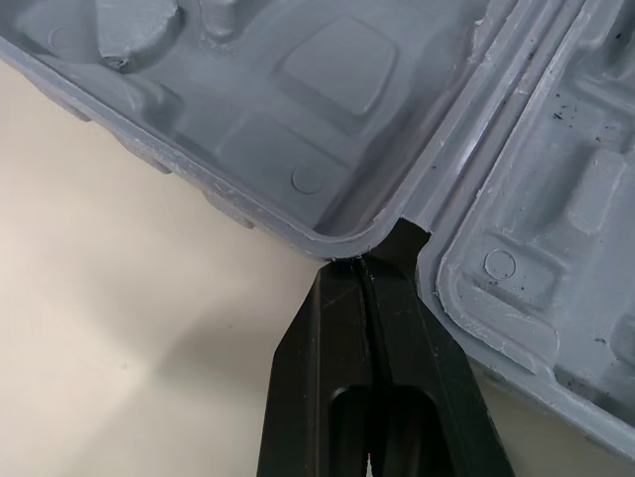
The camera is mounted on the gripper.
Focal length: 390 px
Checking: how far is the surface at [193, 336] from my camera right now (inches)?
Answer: about 4.2 in
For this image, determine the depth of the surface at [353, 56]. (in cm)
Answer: about 12.9 cm
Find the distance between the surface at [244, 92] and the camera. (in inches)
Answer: about 4.8 in
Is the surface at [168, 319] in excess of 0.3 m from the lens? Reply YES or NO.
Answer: NO
